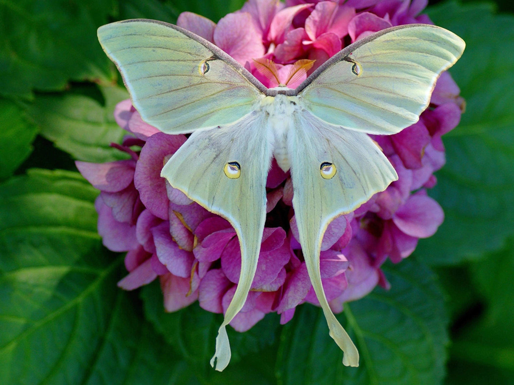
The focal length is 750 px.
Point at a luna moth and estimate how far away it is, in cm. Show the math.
Pixel: (278, 130)
Edges: (142, 117), (414, 122)
Span in pixels = sqrt((414 - 142)^2 + (122 - 117)^2) = 272 px
Physical span ≈ 7.0 cm
Distance from the camera = focal length * physical span / span in pixels = 750 * 7.0 / 272 = 19.3 cm
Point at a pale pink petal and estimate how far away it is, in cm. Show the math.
Pixel: (153, 170)
Edges: (150, 210), (161, 132)
Span in pixels = sqrt((161 - 150)^2 + (210 - 132)^2) = 79 px
Physical span ≈ 2.1 cm
Distance from the camera = focal length * physical span / span in pixels = 750 * 2.1 / 79 = 19.9 cm
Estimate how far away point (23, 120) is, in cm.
24.9
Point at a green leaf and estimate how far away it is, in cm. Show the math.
Pixel: (81, 124)
Edges: (26, 107), (122, 136)
Span in pixels = sqrt((122 - 26)^2 + (136 - 107)^2) = 100 px
Physical span ≈ 3.4 cm
Distance from the camera = focal length * physical span / span in pixels = 750 * 3.4 / 100 = 25.5 cm
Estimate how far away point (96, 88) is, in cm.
26.4
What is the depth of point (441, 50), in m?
0.186
